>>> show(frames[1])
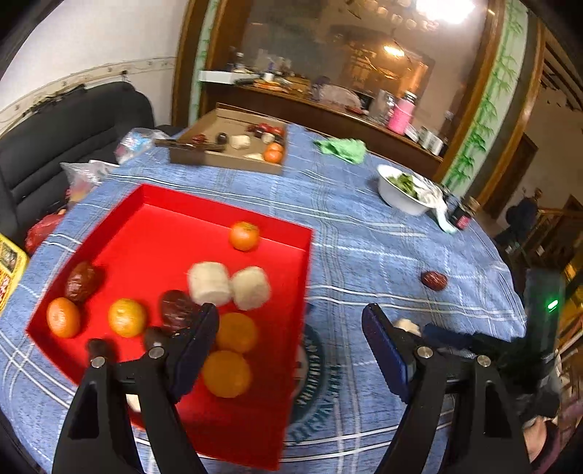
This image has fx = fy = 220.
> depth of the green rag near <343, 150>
Maybe 54.6cm.
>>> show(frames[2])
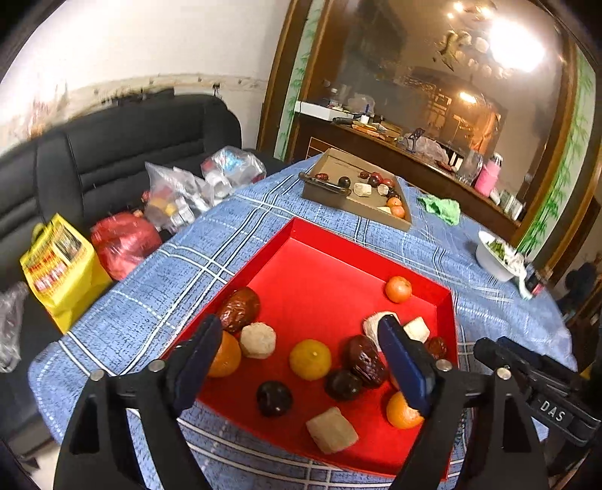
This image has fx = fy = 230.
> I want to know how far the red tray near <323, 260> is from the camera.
That's 29.2cm.
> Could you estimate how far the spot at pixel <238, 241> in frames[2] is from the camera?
I'd say 27.6cm.
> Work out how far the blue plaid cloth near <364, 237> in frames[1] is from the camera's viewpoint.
About 31.3cm from the camera.
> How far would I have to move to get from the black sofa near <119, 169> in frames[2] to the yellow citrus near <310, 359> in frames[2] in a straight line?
About 95.8cm, straight-line.
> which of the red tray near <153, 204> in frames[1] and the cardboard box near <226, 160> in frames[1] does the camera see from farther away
I think the cardboard box.
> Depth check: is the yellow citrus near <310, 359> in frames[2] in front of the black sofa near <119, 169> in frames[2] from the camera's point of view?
Yes
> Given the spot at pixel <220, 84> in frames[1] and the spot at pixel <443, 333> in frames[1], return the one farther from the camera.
The spot at pixel <220, 84> in frames[1] is farther.
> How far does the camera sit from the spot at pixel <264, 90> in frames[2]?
Its depth is about 131.1cm.
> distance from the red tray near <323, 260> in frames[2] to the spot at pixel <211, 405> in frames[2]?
Close to 21.1cm.
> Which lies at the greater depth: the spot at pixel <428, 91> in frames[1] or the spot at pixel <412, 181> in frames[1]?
The spot at pixel <428, 91> in frames[1] is further away.
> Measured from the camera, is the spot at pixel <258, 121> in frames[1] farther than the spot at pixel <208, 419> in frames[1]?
Yes
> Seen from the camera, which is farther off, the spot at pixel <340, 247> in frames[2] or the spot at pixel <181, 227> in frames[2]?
My answer is the spot at pixel <181, 227> in frames[2].
